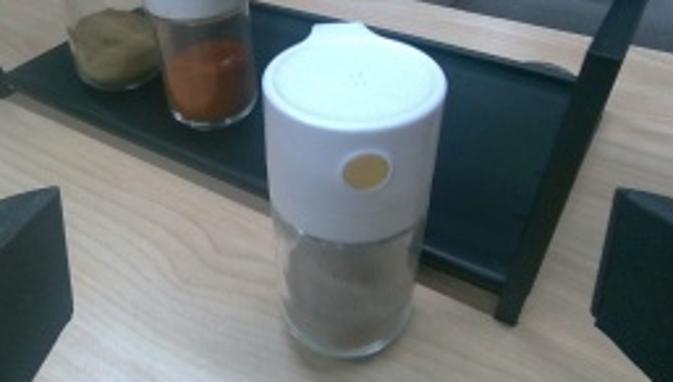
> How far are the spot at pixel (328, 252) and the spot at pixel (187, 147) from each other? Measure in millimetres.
They're about 181 millimeters apart.
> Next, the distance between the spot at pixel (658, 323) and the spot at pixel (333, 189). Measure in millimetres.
Roughly 113 millimeters.
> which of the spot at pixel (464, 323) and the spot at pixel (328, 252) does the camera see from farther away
I think the spot at pixel (464, 323).
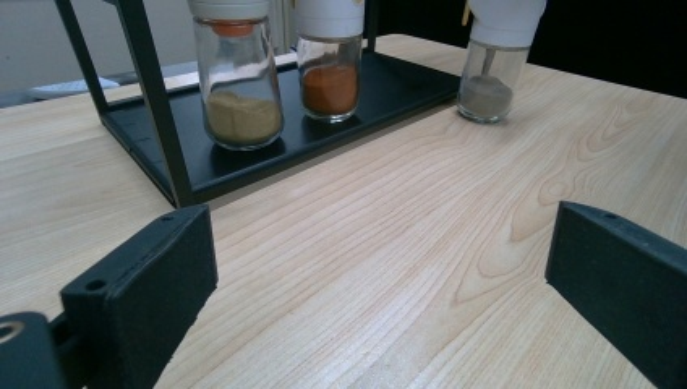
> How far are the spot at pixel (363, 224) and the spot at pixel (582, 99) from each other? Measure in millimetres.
They're about 394 millimeters apart.
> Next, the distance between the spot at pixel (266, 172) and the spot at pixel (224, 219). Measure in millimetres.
Roughly 55 millimeters.
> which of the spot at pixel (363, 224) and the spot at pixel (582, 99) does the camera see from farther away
I think the spot at pixel (582, 99).
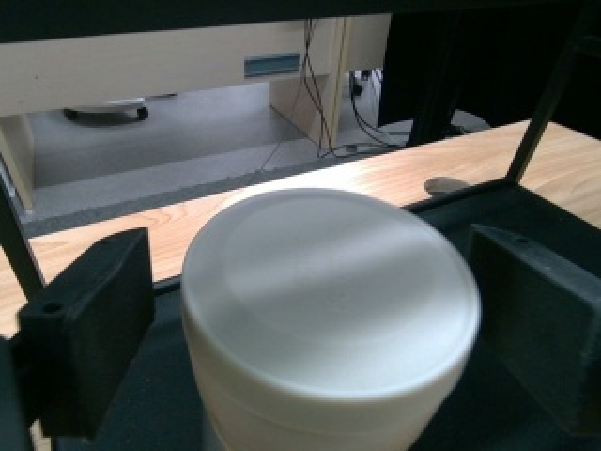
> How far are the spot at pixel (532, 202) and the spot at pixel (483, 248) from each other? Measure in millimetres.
They're about 292 millimeters apart.
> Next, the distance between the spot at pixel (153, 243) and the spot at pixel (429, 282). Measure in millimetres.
Roughly 253 millimeters.
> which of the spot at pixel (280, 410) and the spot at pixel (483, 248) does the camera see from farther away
I think the spot at pixel (483, 248).
